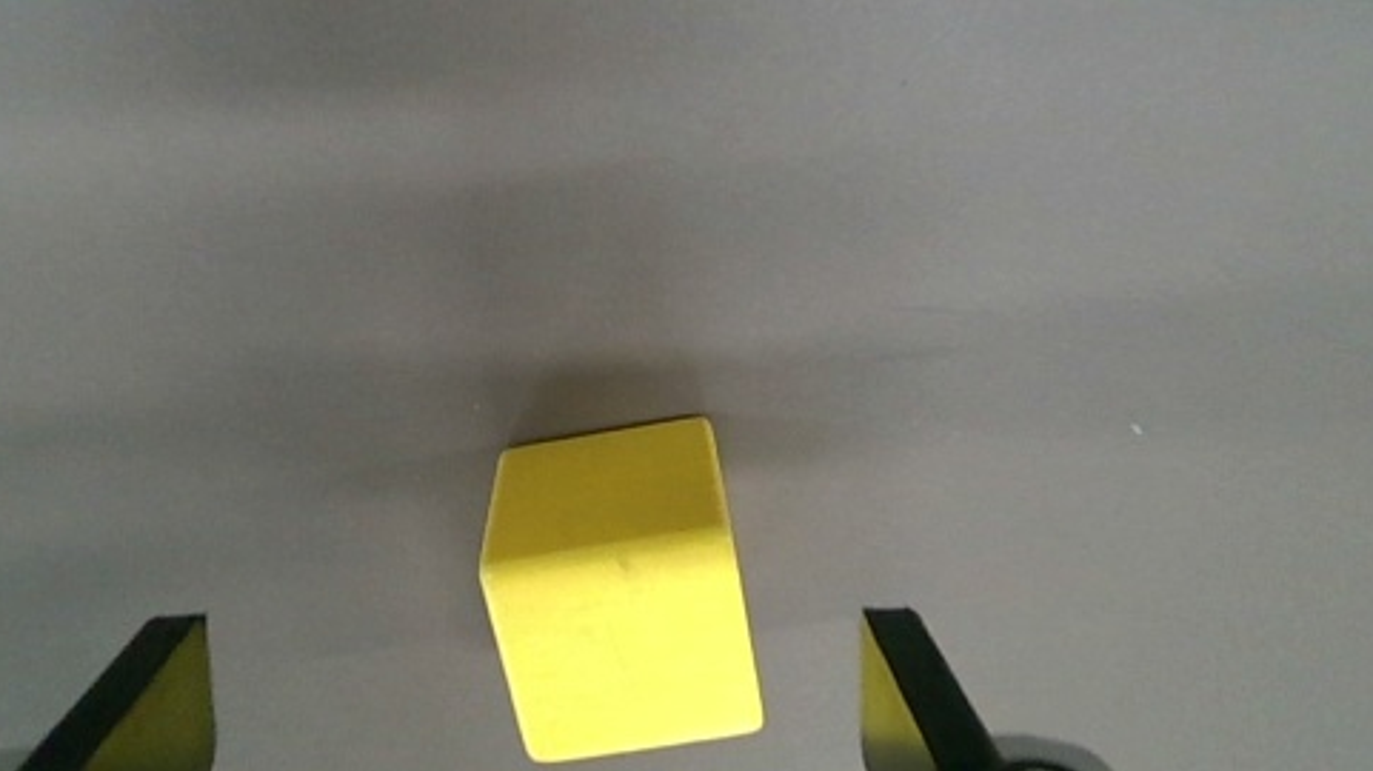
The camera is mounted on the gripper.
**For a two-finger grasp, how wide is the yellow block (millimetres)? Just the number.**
48

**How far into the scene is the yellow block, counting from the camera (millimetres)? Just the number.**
211

